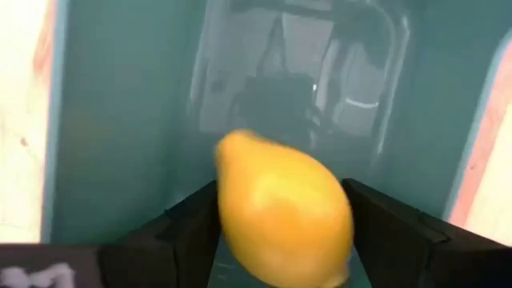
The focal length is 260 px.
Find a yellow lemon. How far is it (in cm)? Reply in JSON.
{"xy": [284, 216], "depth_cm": 8.5}
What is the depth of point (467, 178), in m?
0.121
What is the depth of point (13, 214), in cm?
12.6
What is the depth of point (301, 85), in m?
0.112
